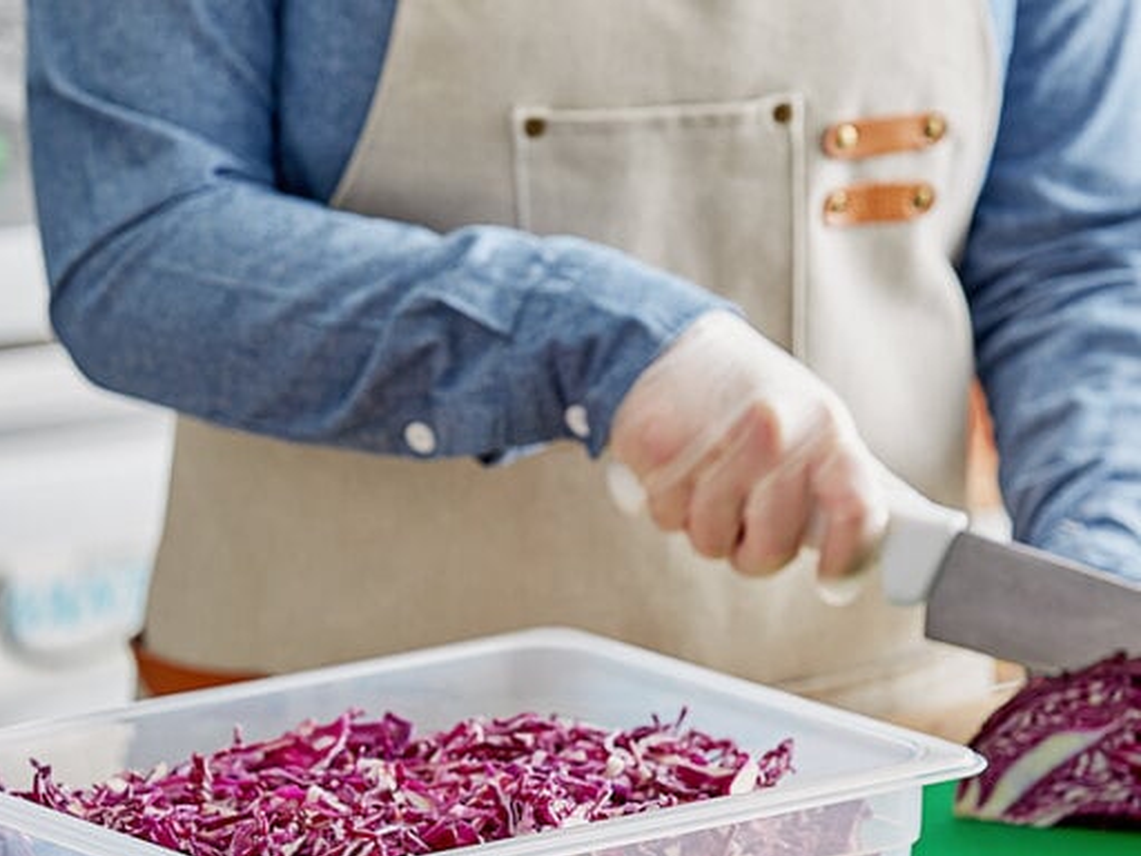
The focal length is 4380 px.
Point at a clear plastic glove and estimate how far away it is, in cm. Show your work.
Pixel: (747, 455)
Edge pixels: (638, 380), (876, 545)
Size in pixels = sqrt((876 - 638)^2 + (545 - 380)^2) = 290 px
Real size: about 11.8 cm
Depth = focal length * real size / size in pixels = 4380 * 11.8 / 290 = 178.2 cm
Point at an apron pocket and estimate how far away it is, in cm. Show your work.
Pixel: (680, 195)
Edge pixels: (513, 130), (803, 239)
Size in pixels = sqrt((803 - 513)^2 + (239 - 130)^2) = 310 px
Real size: about 14.1 cm
Depth = focal length * real size / size in pixels = 4380 * 14.1 / 310 = 199.2 cm
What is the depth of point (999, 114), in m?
2.08
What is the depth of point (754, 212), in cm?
200.7
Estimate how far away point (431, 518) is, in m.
2.02
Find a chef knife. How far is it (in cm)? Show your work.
Pixel: (983, 587)
Edge pixels: (609, 467), (1139, 636)
Size in pixels = sqrt((1139 - 609)^2 + (636 - 467)^2) = 556 px
Real size: about 23.0 cm
Depth = focal length * real size / size in pixels = 4380 * 23.0 / 556 = 181.2 cm
